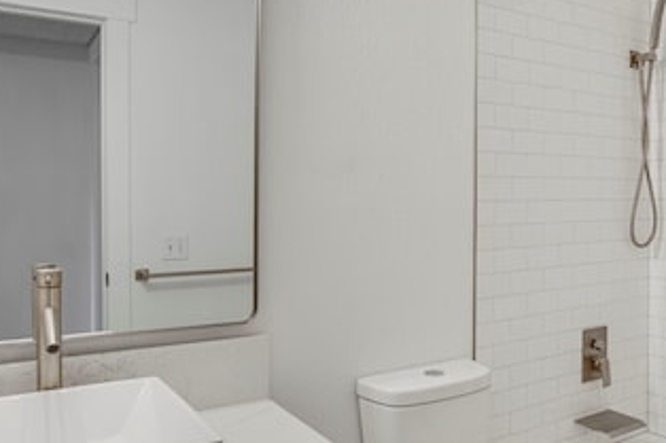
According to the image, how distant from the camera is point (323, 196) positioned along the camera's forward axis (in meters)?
1.87

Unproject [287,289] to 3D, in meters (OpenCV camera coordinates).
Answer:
(-0.11, 0.18, 1.82)

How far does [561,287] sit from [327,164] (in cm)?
106

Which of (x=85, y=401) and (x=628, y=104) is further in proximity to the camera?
(x=628, y=104)

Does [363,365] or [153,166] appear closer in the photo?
[153,166]

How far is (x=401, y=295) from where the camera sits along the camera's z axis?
2.03 m

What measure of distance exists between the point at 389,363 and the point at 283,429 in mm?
550

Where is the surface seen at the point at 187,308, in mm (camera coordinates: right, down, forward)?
(-343, 208, 1677)

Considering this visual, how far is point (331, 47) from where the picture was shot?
187 cm

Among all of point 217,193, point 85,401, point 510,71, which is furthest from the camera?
point 510,71

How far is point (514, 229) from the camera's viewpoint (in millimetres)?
2258

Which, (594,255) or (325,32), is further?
(594,255)

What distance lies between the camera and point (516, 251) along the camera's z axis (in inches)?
89.2

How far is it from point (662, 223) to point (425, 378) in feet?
4.31

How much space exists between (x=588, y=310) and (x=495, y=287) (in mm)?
489

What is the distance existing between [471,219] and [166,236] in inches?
38.7

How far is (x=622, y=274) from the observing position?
8.43 feet

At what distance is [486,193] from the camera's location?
2188 mm

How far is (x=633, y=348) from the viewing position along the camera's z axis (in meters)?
2.62

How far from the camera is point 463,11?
2.12 m

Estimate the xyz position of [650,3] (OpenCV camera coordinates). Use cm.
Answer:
(128, -88, 261)

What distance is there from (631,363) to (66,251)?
2.12 meters

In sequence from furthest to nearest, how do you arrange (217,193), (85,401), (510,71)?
(510,71), (217,193), (85,401)
